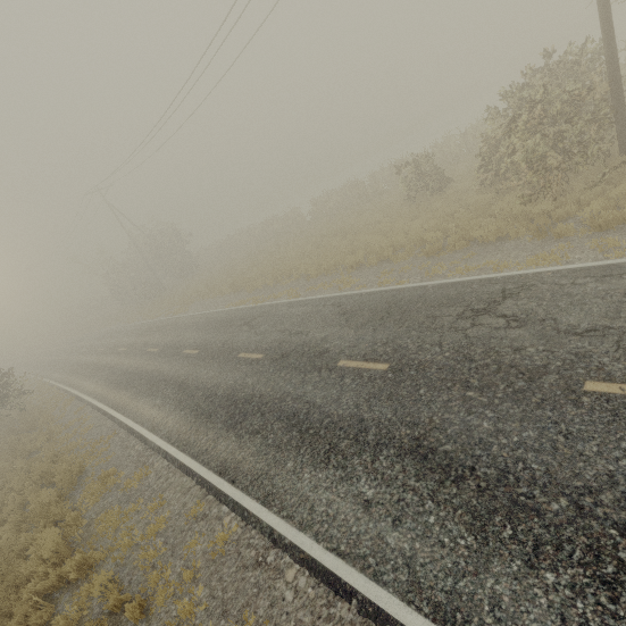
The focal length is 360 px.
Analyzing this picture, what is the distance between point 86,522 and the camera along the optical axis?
29.6 ft

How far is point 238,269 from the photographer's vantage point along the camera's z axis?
27.1m

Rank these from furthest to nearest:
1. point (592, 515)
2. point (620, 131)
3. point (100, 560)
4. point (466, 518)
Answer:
point (620, 131) → point (100, 560) → point (466, 518) → point (592, 515)

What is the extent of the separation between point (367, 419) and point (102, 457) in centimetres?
980

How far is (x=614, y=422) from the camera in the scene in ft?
14.4

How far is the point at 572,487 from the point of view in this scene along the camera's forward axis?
4.02 meters

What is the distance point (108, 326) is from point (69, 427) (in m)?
25.6

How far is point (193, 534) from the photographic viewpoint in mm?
6814

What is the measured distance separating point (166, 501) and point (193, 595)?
9.08 ft

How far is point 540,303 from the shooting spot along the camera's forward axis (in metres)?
7.00

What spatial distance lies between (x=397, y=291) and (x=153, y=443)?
27.5 feet

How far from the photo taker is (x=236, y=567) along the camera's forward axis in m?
5.71

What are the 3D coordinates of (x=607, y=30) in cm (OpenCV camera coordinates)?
(771, -740, 951)

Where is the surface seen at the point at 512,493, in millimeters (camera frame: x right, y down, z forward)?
(2420, 2186, 4299)

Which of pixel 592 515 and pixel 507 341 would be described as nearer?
pixel 592 515

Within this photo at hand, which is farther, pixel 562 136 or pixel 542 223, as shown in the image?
pixel 562 136

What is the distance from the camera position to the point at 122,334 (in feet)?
96.6

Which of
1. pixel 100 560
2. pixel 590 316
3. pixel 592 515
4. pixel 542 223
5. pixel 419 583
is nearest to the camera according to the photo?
pixel 592 515

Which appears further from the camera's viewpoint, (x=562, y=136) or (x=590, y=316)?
(x=562, y=136)

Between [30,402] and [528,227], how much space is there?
30780 mm

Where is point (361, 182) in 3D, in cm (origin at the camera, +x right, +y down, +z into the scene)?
(344, -910, 2551)

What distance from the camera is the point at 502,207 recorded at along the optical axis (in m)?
12.1
